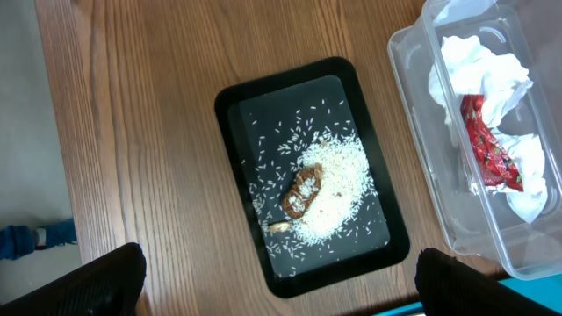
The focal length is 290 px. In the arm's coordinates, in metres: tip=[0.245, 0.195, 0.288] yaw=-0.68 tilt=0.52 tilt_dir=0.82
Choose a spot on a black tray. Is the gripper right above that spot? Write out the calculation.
Black tray: at (262, 102)
Where the gripper would land: (271, 197)
Error right in the picture ≈ -0.015 m
Error up in the picture ≈ 0.132 m
Picture right, in the arm's axes = (cos(yaw), sin(yaw)) = (cos(-0.68), sin(-0.68)) = (0.778, -0.629)
Picture up, in the arm's axes = (-sin(yaw), cos(yaw)) = (0.629, 0.778)
Move = error right · picture right + error up · picture up = -0.015 · (0.778, -0.629) + 0.132 · (0.629, 0.778) = (0.071, 0.112) m
Goal = tip + move = (0.245, 0.195) + (0.071, 0.112) = (0.316, 0.307) m
Length of the move = √(0.071² + 0.112²) = 0.133 m
Lined up (within 0.02 m)? 0.133 ≥ 0.02, so no
